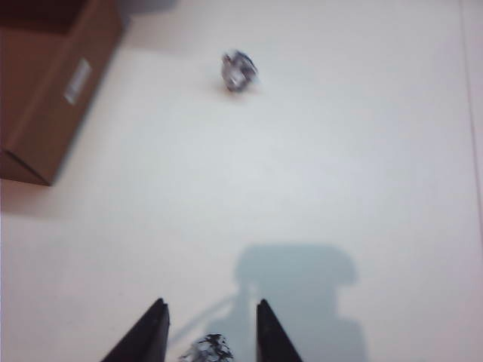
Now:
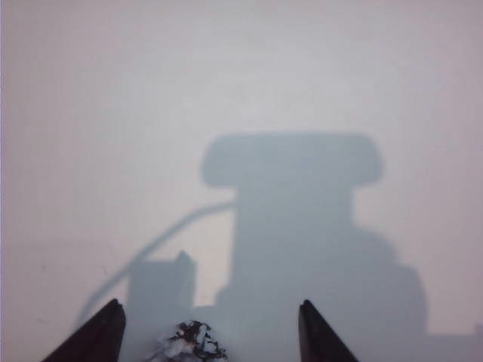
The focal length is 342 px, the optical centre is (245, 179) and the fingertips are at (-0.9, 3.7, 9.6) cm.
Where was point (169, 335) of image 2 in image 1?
[201, 340]
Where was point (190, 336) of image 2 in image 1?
[214, 340]
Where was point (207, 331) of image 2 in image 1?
[224, 339]
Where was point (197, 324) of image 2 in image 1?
[218, 334]
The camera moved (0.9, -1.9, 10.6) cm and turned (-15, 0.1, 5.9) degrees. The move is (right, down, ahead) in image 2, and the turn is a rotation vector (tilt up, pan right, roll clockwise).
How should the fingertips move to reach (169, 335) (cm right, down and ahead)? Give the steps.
Match in image 1: (201, 340)
Lens distortion: small
Without the rotation = (201, 340) rotated by (15, -0.1, -5.9) degrees = (215, 244)
Parallax in y = 244 - 335 = -91 px
Pixels from centre = 244 - 179 = 65 px
Depth = (focal length × move down - pixels from centre × move ahead) / parallax = (342 × (-1.9) - 65 × 10.6) / (-91) = (-649.8 - 689) / (-91) = -1338.8 / (-91) = 14.7 cm
Right of the camera = (x - centre x) × depth / focal length = (169 - 245) × 14.7 / 342 = -3.3 cm
Down from the camera = (y - centre y) × depth / focal length = (335 - 179) × 14.7 / 342 = 6.7 cm
Offset = (right, down, depth) - fingertips = (-3.3, 6.7, 14.7) - (-0.9, 3.7, 9.6) = (-2.4, 3.0, 5.1) cm
Between the fingers? no
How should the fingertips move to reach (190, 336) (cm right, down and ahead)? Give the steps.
Match in image 1: (214, 340)
Lens distortion: small
Without the rotation = (214, 340) rotated by (15, -0.1, -5.9) degrees = (227, 243)
Parallax in y = 243 - 336 = -93 px
Pixels from centre = 243 - 179 = 64 px
Depth = (focal length × move down - pixels from centre × move ahead) / parallax = (342 × (-1.9) - 64 × 10.6) / (-93) = (-649.8 - 678.4) / (-93) = -1328.2 / (-93) = 14.3 cm
Right of the camera = (x - centre x) × depth / focal length = (190 - 245) × 14.3 / 342 = -2.3 cm
Down from the camera = (y - centre y) × depth / focal length = (336 - 179) × 14.3 / 342 = 6.6 cm
Offset = (right, down, depth) - fingertips = (-2.3, 6.6, 14.3) - (-0.9, 3.7, 9.6) = (-1.4, 2.9, 4.7) cm
Between the fingers? no
